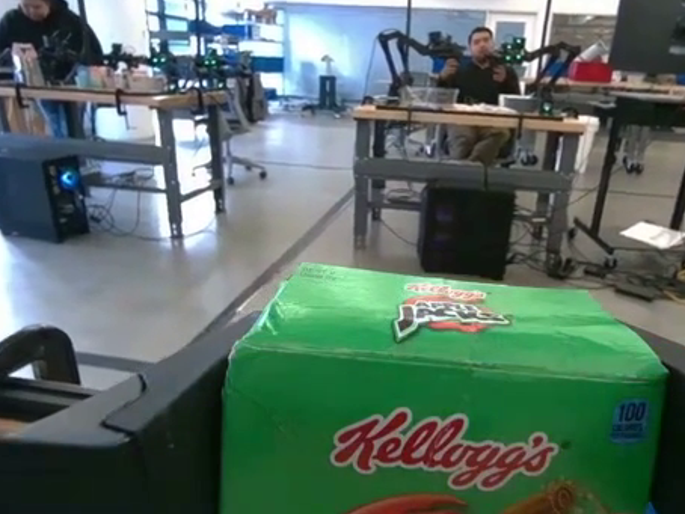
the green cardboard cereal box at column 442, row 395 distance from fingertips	3.4 centimetres
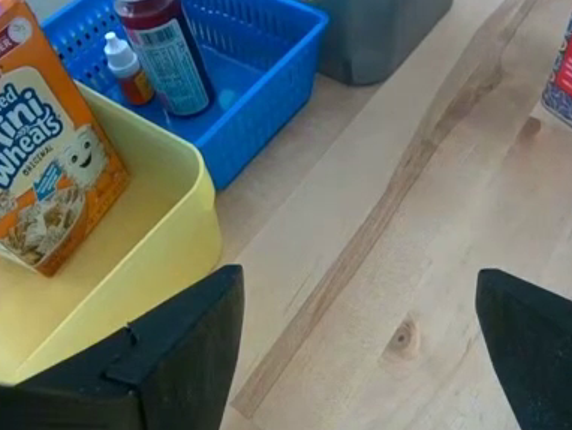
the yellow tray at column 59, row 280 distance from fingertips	20.7 centimetres
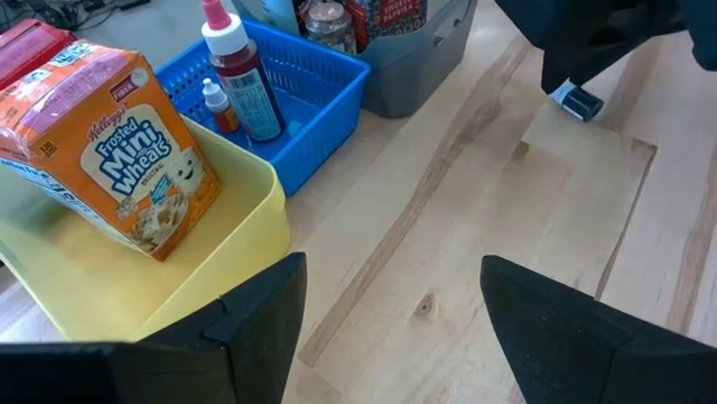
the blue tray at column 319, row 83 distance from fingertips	23.1 centimetres
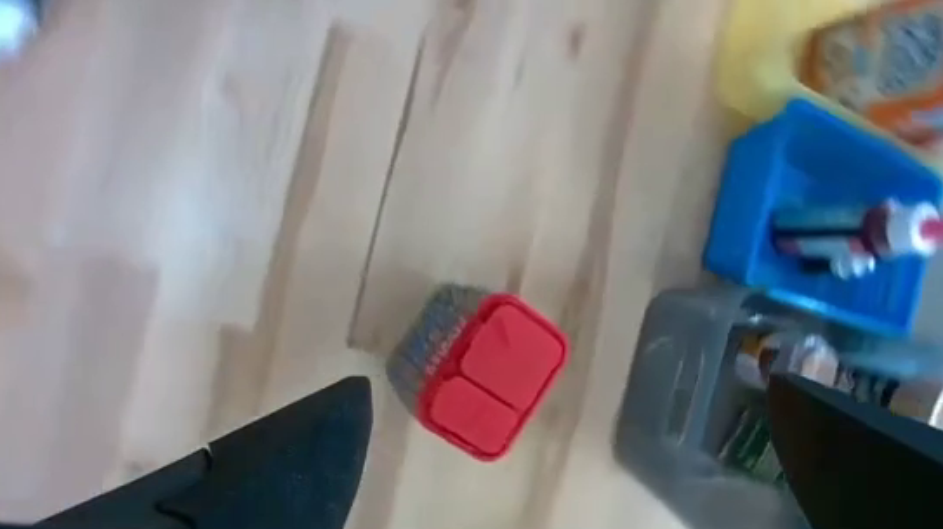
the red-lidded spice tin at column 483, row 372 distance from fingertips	13.1 centimetres
